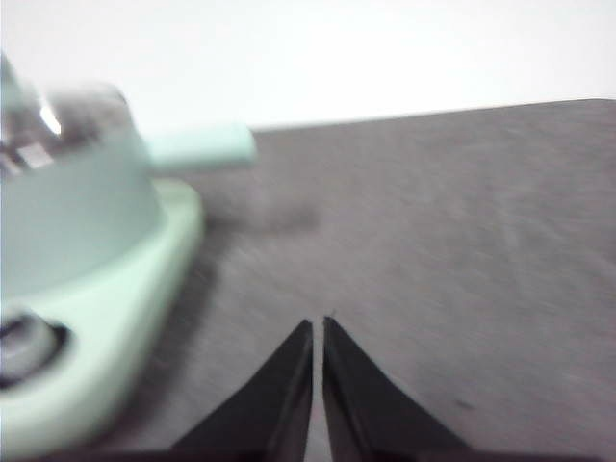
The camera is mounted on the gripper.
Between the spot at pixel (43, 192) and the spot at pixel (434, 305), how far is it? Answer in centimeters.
approx. 26.5 centimeters

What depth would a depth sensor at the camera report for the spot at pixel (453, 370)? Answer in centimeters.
approx. 26.6 centimeters

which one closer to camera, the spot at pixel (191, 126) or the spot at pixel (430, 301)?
the spot at pixel (430, 301)

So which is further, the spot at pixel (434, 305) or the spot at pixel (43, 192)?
the spot at pixel (434, 305)

